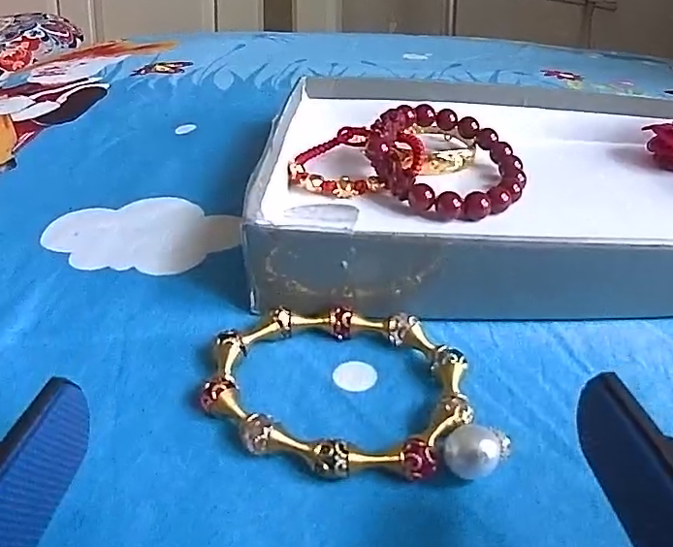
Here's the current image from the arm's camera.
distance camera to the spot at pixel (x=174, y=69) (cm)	42.9
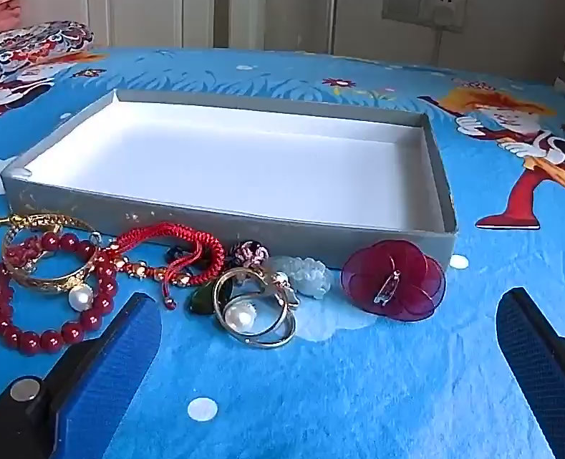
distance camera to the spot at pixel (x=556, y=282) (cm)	22.7
